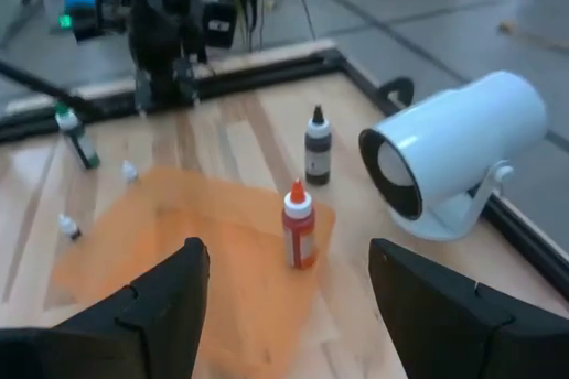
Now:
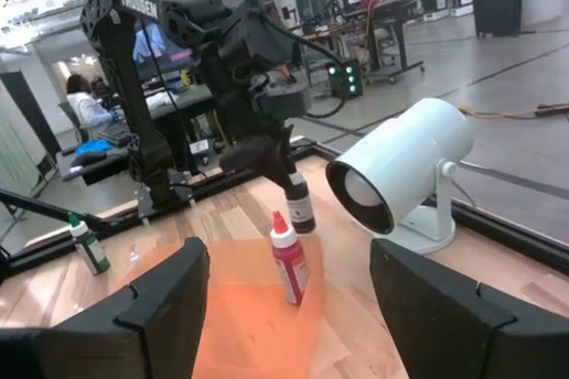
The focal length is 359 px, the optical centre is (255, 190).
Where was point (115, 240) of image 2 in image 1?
[106, 129]
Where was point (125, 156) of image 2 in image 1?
[121, 19]
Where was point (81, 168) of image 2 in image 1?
[71, 20]
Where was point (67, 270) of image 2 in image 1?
[54, 153]
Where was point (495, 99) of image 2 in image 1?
[546, 20]
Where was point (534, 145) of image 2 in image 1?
[563, 87]
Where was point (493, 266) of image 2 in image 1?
[503, 275]
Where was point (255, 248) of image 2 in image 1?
[262, 198]
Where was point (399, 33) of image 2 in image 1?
out of view
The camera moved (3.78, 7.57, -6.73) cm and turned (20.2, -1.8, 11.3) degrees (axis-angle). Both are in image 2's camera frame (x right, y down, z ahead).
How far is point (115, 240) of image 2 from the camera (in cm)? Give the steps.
Match in image 1: (106, 129)
Lens distortion: small
Without the rotation = (106, 129) rotated by (-20.2, 1.8, -11.3) degrees = (120, 286)
Parallax in y = 286 - 240 = 46 px
Pixels from centre = 286 - 190 = 96 px
Depth = (focal length × move down - pixels from centre × move ahead) / parallax = (359 × 7.57 - 96 × (-6.73)) / 46 = (2717.63 - (-646.08)) / 46 = 3363.71 / 46 = 73.1 cm
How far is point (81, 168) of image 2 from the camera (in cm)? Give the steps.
Match in image 1: (71, 20)
Lens distortion: small
Without the rotation = (71, 20) rotated by (-20.2, 1.8, -11.3) degrees = (83, 192)
Parallax in y = 192 - 168 = 24 px
Pixels from centre = 192 - 190 = 2 px
Depth = (focal length × move down - pixels from centre × move ahead) / parallax = (359 × 7.57 - 2 × (-6.73)) / 24 = (2717.63 - (-13.46)) / 24 = 2731.09 / 24 = 113.8 cm
